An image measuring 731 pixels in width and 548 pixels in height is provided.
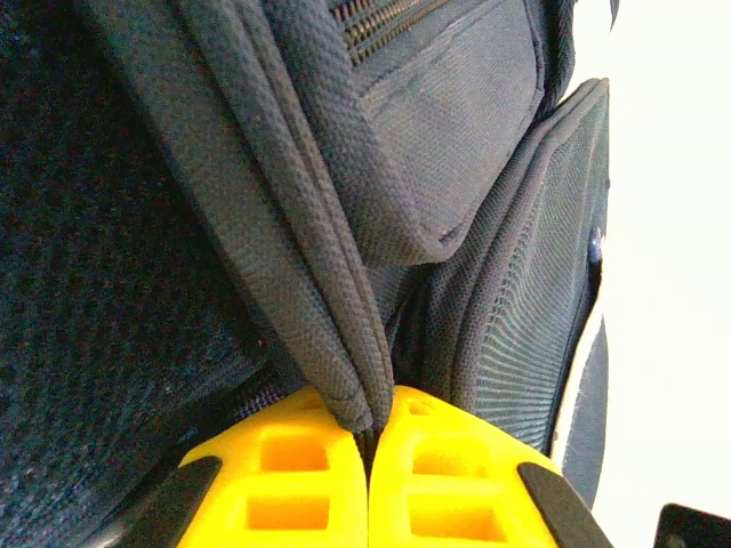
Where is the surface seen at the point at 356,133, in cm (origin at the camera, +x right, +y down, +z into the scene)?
(-0.1, -2.0, 6.5)

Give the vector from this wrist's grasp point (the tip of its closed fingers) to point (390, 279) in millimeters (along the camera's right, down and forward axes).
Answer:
(5, -28, 10)

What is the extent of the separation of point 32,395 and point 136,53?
0.05m

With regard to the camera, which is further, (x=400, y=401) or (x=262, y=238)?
(x=400, y=401)

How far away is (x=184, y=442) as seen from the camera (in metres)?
0.08

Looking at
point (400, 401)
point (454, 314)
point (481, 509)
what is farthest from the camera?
point (454, 314)

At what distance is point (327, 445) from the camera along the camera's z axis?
0.225 feet

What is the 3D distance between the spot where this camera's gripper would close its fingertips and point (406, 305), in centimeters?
3.0

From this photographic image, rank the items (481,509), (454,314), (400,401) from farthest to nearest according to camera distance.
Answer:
(454,314)
(400,401)
(481,509)

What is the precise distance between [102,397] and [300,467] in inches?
1.31

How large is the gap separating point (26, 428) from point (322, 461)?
0.04 metres

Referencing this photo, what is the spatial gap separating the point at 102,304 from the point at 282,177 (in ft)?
0.11

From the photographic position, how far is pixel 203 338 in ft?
0.26

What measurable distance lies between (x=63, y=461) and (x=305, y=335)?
42 millimetres

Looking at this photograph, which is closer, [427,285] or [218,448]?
[218,448]

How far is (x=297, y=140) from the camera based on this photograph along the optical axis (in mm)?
57

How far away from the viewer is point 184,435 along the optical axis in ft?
0.27

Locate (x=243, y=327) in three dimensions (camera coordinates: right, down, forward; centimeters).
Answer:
(-2.2, 1.0, 8.3)

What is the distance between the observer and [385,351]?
0.243 ft

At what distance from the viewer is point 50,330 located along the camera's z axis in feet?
0.20

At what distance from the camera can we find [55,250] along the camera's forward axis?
60 millimetres

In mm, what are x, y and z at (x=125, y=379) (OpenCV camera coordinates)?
(-39, 17, 72)

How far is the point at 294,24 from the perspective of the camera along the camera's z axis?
55mm

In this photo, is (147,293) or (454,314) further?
(454,314)

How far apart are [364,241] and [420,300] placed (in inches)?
1.70
